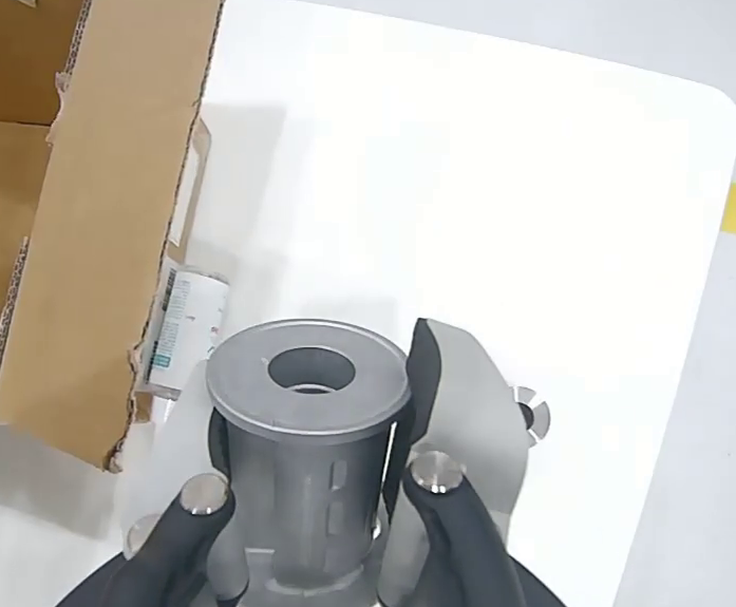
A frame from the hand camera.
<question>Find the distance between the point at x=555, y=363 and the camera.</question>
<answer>0.365 meters</answer>
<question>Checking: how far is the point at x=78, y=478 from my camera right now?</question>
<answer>0.371 meters</answer>
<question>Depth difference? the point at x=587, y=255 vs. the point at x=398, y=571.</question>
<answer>0.292 meters</answer>
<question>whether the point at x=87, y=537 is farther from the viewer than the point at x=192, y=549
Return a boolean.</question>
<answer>True</answer>
